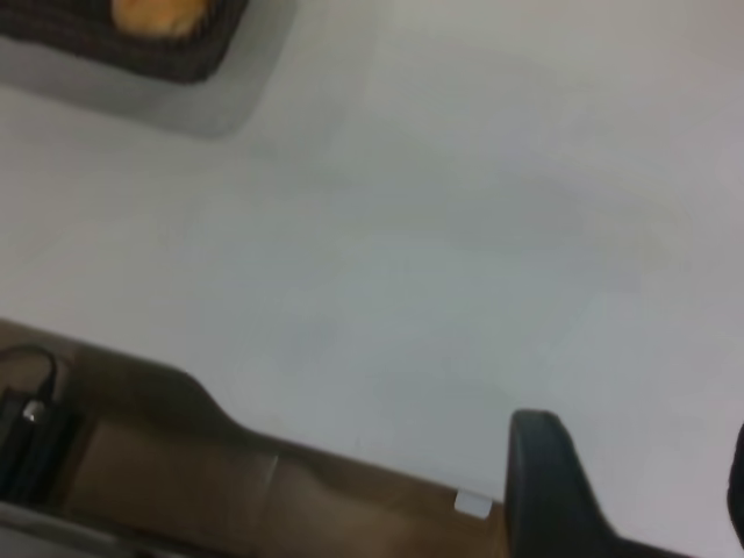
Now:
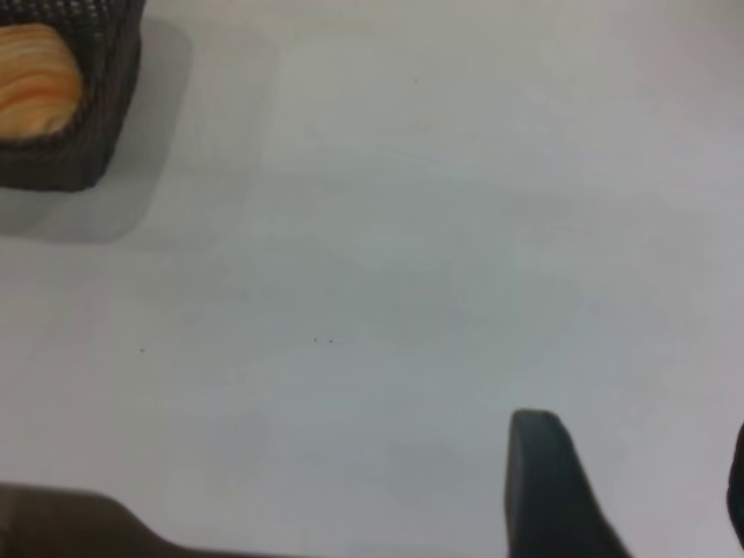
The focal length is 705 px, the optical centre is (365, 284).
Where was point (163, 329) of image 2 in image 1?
[252, 232]
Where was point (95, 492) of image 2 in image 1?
[177, 368]
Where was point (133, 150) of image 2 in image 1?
[245, 50]
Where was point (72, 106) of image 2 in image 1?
[200, 8]
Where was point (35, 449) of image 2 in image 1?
[129, 320]
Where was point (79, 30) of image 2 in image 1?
out of view
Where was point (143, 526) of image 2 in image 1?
[214, 405]
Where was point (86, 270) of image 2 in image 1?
[190, 163]
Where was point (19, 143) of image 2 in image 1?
[147, 40]
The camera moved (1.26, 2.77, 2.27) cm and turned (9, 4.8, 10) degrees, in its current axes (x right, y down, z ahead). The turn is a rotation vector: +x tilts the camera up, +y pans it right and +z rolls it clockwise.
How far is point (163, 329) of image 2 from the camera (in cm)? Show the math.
Same point in image 1: (252, 232)
Lens distortion: small
Corrected for the turn = (252, 232) rotated by (-9, -4.8, -10) degrees = (192, 369)
Parallax in y = 369 − 329 = 40 px
Pixels from centre = 369 − 284 = 85 px
Depth = (focal length × move down − pixels from centre × move ahead) ÷ parallax = (705 × 2.77 − 85 × 2.27) ÷ 40 = (1952.85 − 192.95) ÷ 40 = 1759.9 ÷ 40 = 44.0 cm
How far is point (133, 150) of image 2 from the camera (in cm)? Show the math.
Same point in image 1: (245, 50)
Lens distortion: small
Corrected for the turn = (245, 50) rotated by (-9, -4.8, -10) degrees = (160, 193)
Parallax in y = 193 − 150 = 43 px
Pixels from centre = 193 − 284 = -91 px
Depth = (focal length × move down − pixels from centre × move ahead) ÷ parallax = (705 × 2.77 − (-91) × 2.27) ÷ 43 = (1952.85 − (-206.57)) ÷ 43 = 2159.42 ÷ 43 = 50.2 cm
